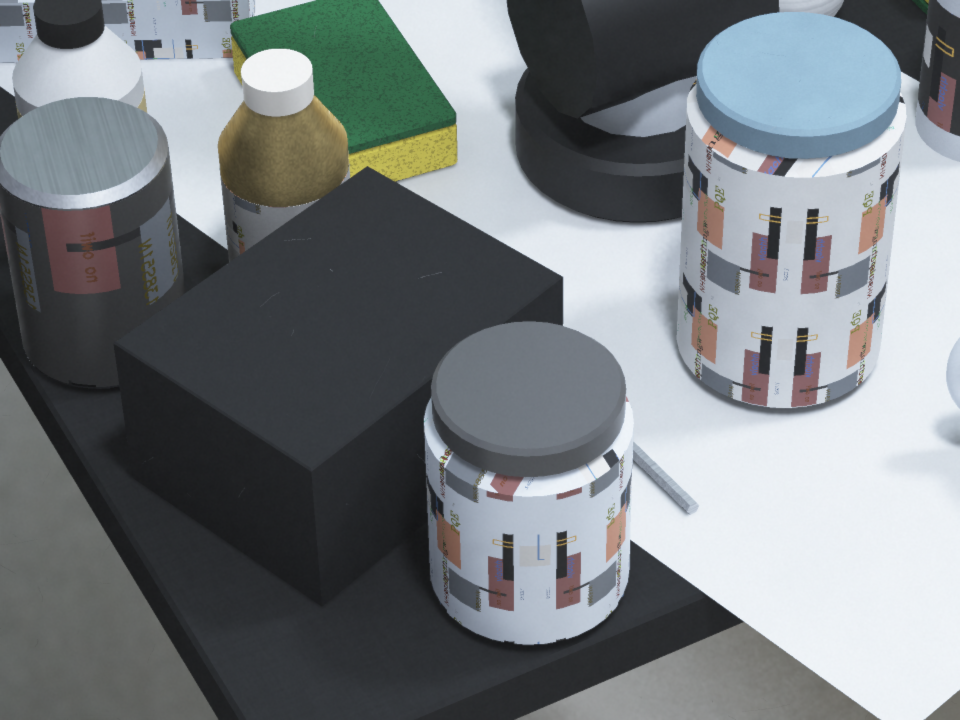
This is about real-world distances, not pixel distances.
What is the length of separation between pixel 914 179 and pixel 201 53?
359 millimetres

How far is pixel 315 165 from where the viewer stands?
1190 mm

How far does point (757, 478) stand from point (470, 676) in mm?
161

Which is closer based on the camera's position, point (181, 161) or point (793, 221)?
point (793, 221)

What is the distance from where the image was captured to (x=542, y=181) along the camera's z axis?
130.9cm

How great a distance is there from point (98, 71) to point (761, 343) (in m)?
0.315

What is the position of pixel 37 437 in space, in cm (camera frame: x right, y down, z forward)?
(-35.8, 6.3, 226.5)

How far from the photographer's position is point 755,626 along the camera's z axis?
1119mm

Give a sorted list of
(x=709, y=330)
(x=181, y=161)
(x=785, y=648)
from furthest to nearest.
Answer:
(x=181, y=161)
(x=709, y=330)
(x=785, y=648)

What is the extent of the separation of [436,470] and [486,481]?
26 millimetres

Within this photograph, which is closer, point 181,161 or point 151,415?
point 151,415

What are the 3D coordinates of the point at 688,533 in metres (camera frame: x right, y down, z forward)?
(0.086, 0.072, 1.157)

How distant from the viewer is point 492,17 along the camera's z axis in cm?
142.2

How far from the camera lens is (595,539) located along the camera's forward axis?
1.078 metres

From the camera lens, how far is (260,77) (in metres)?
1.178

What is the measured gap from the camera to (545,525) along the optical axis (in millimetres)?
1061

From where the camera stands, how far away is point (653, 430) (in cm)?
120.2
